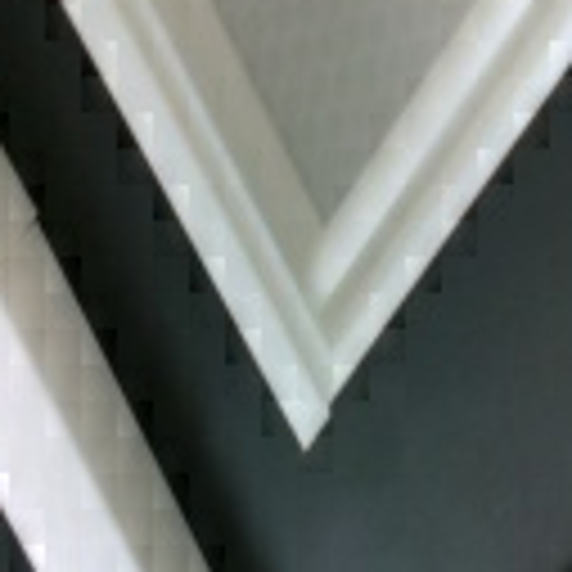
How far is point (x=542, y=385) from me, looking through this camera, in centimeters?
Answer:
19.0
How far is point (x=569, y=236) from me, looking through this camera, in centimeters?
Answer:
18.3
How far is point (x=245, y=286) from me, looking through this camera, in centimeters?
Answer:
12.4
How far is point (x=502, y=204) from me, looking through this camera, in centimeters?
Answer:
18.2
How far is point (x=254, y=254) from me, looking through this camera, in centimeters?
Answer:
12.4
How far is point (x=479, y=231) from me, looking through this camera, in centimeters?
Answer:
18.4
